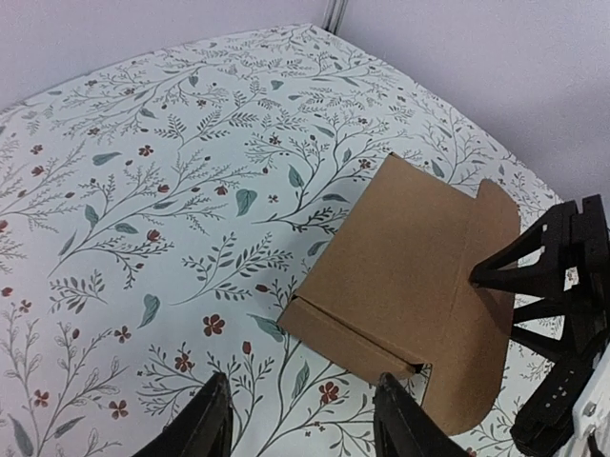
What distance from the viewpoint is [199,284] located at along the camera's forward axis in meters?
0.24

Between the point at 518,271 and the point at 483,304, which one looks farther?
the point at 483,304

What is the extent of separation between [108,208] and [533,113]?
0.66 metres

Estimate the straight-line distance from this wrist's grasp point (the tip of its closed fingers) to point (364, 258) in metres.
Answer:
0.13

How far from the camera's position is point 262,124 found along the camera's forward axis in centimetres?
37.3

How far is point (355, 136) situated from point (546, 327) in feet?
1.07

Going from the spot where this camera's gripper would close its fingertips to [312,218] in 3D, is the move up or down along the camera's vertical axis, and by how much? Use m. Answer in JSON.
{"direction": "up", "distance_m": 0.057}

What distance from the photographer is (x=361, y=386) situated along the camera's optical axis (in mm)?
216

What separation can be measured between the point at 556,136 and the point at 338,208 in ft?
1.56

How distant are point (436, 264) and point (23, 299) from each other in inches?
12.63

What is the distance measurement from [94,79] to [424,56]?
605 millimetres

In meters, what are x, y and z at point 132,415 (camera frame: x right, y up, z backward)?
(-0.112, -0.128, -0.169)

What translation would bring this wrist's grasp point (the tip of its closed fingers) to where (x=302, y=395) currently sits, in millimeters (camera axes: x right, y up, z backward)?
(0, -67, -111)

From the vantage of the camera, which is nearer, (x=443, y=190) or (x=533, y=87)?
(x=443, y=190)

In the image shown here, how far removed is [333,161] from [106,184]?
0.24 metres

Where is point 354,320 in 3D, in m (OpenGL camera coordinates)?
(0.030, -0.057, -0.182)

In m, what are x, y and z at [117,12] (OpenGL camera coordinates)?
(-0.270, 0.308, -0.353)

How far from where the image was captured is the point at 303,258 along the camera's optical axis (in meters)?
0.27

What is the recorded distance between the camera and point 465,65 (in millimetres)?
524

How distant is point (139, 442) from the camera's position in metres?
0.16

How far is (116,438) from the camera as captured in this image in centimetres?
15.6

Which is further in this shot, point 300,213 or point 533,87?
point 533,87

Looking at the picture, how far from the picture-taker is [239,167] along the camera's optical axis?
0.32 m

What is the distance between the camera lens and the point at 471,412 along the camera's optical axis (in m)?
0.15

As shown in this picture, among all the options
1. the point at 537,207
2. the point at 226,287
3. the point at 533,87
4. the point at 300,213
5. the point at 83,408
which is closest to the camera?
the point at 83,408

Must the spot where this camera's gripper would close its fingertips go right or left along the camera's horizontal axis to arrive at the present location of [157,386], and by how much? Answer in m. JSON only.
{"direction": "left", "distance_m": 0.098}

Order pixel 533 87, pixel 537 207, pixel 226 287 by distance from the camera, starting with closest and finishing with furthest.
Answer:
pixel 226 287, pixel 537 207, pixel 533 87
